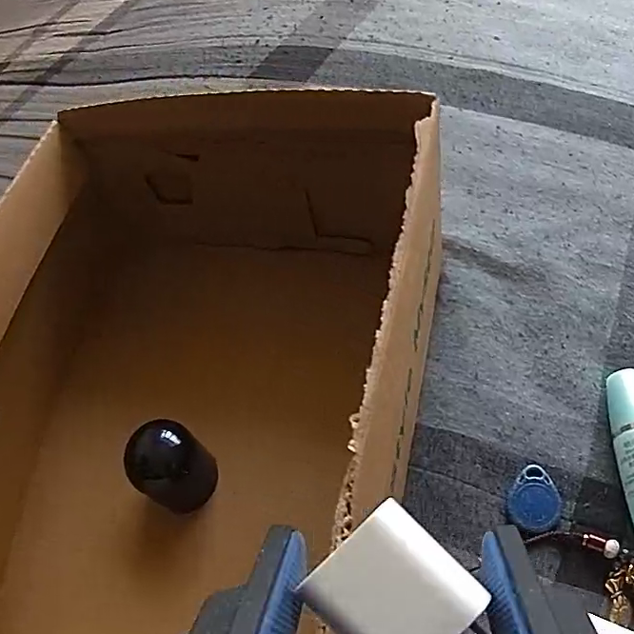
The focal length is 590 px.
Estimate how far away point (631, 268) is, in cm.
32.2
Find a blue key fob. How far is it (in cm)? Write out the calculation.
Pixel: (535, 505)
Opposite edges: (513, 482), (556, 525)
Span in pixels = √((556 − 513)² + (525 − 482)²) = 61 px
Actual span ≈ 2.9 cm
Distance = focal length × actual span / span in pixels = 590 × 2.9 / 61 = 28.0 cm
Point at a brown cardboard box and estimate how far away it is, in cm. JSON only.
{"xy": [227, 261], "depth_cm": 33.9}
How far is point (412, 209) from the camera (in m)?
0.20
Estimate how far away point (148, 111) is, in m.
0.26
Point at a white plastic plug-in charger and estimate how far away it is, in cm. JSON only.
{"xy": [392, 592], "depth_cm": 9.9}
